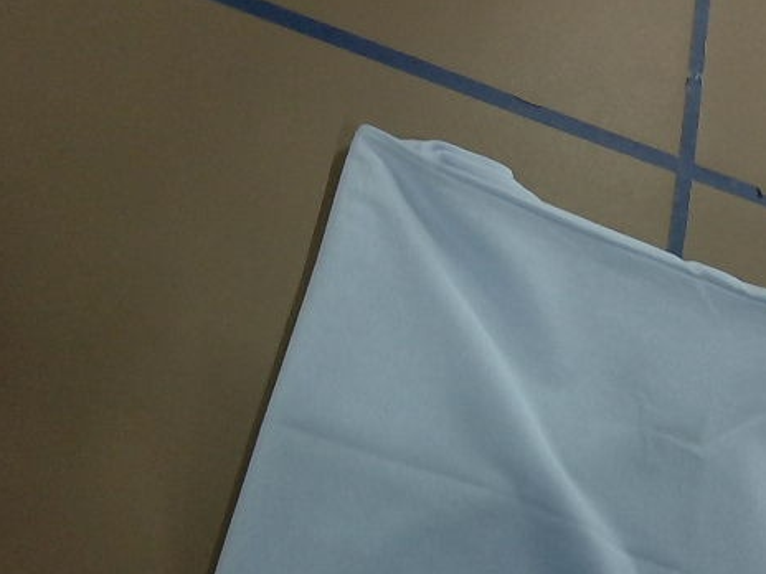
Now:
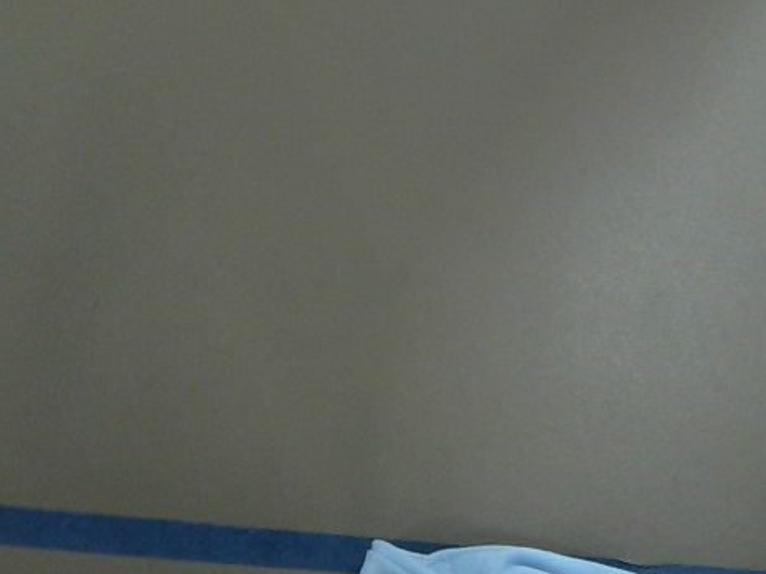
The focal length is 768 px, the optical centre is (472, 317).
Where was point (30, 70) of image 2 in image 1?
out of view
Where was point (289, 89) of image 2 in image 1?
out of view
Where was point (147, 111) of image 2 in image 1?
out of view
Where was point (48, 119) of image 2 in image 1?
out of view
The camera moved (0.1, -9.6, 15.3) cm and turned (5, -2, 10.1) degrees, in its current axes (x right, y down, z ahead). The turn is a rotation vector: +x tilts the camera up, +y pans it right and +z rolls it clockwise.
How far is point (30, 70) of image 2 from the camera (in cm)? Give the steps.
Match in image 1: out of view, so can't triangulate
Depth by eye ≈ 26.3 cm
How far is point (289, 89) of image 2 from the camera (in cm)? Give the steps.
Match in image 1: out of view, so can't triangulate
Depth by eye ≈ 27.8 cm
